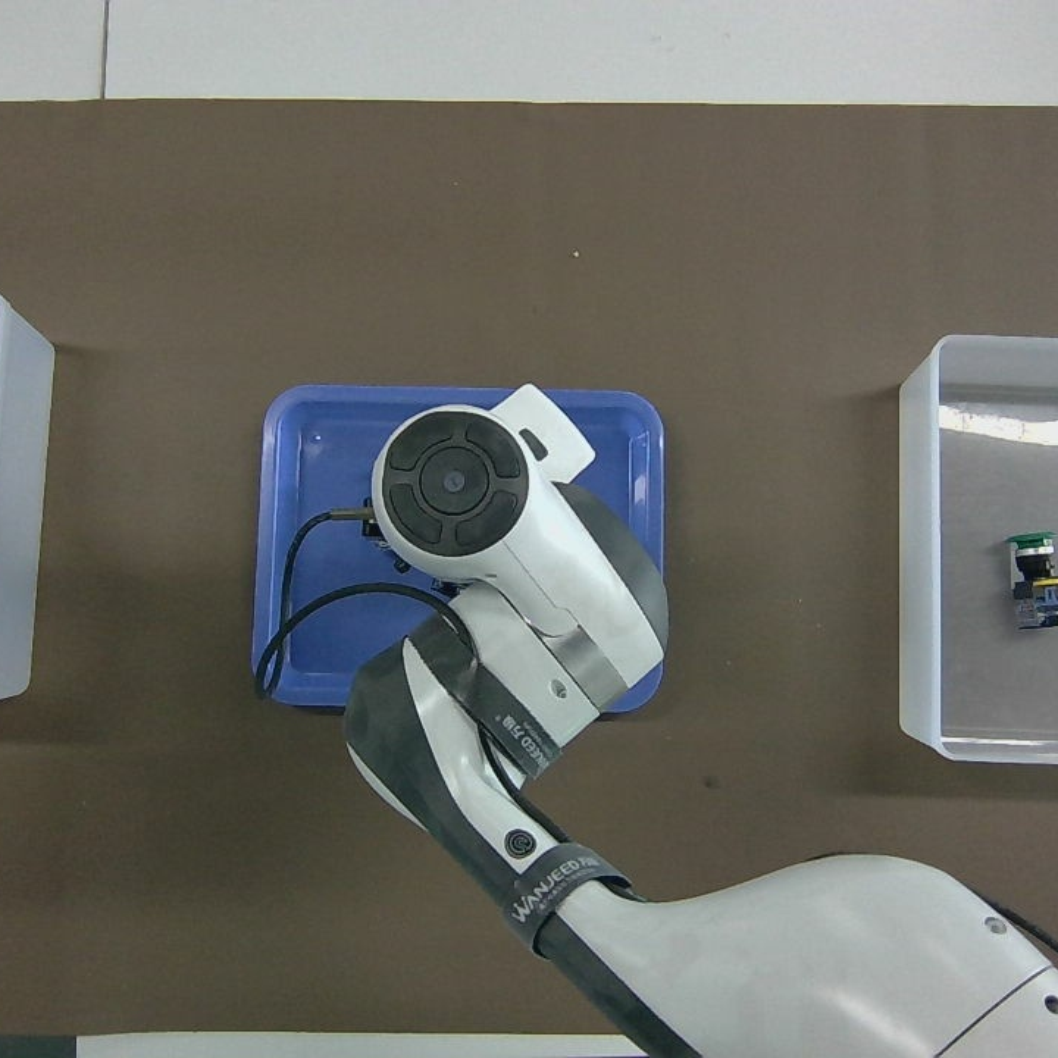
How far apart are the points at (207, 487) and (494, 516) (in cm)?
47.8
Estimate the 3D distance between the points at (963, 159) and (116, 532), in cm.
80.3
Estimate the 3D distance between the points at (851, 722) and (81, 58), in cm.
89.3
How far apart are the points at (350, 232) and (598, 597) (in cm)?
53.0
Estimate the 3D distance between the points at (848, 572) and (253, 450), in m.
0.51
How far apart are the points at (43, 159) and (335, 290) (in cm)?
28.4
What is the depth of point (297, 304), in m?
0.88
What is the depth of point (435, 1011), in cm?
81.6
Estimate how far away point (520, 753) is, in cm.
49.8
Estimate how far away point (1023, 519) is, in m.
0.85
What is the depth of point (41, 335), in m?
0.86
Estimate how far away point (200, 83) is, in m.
0.90
